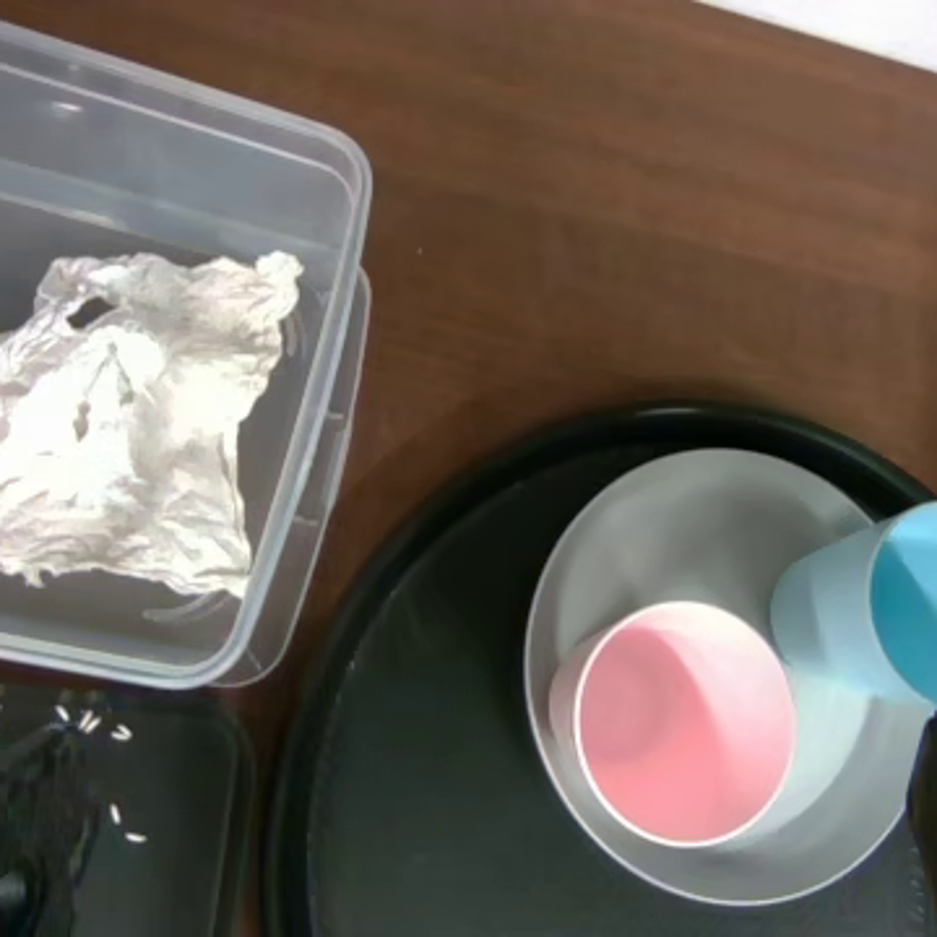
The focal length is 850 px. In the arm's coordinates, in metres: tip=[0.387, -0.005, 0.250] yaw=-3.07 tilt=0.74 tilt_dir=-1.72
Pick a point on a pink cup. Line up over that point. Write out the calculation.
Pink cup: pixel (672, 711)
Going straight down, the gripper lands at: (376, 713)
Error right in the image: about 0.096 m
Error up in the image: about 0.003 m
Image right, in the arm's axes = (cos(yaw), sin(yaw)) = (cos(-3.07), sin(-3.07)) = (-0.997, -0.072)
Image up, in the arm's axes = (-sin(yaw), cos(yaw)) = (0.072, -0.997)
Move = error right * image right + error up * image up = 0.096 * (-0.997, -0.072) + 0.003 * (0.072, -0.997) = (-0.095, -0.010) m
Target = tip + move = (0.387, -0.005) + (-0.095, -0.010) = (0.292, -0.015) m
Length of the move = sqrt((-0.095)^2 + (-0.010)^2) = 0.096 m
Lined up before the move (within 0.02 m)? 0.096 >= 0.02, so no
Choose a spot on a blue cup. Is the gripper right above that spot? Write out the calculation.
Blue cup: pixel (909, 607)
Going straight down, the gripper lands at: (376, 713)
Error right in the image: about 0.222 m
Error up in the image: about 0.045 m
Image right, in the arm's axes = (cos(yaw), sin(yaw)) = (cos(-3.07), sin(-3.07)) = (-0.997, -0.072)
Image up, in the arm's axes = (-sin(yaw), cos(yaw)) = (0.072, -0.997)
Move = error right * image right + error up * image up = 0.222 * (-0.997, -0.072) + 0.045 * (0.072, -0.997) = (-0.218, -0.061) m
Target = tip + move = (0.387, -0.005) + (-0.218, -0.061) = (0.169, -0.066) m
Length of the move = sqrt((-0.218)^2 + (-0.061)^2) = 0.226 m
Lined up (within 0.02 m)? 0.226 >= 0.02, so no
